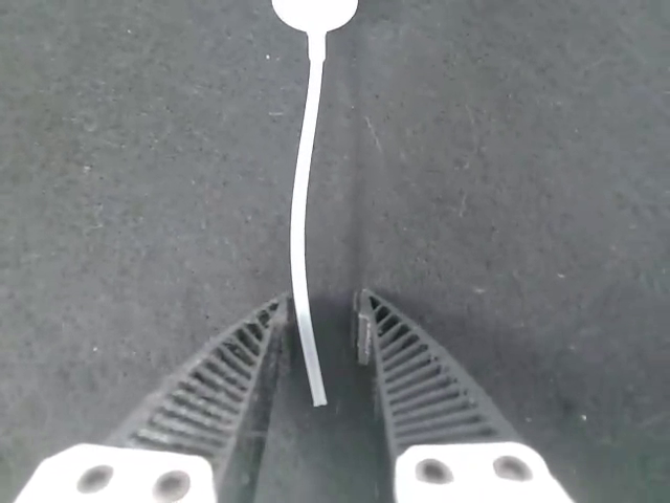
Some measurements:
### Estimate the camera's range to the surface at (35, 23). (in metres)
0.150 m

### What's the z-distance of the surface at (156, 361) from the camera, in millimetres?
126 mm

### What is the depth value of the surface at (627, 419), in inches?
4.6 in

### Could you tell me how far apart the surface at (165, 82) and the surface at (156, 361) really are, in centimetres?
8.2 cm

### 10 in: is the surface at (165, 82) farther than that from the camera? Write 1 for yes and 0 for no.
0

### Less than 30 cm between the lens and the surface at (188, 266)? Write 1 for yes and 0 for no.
1

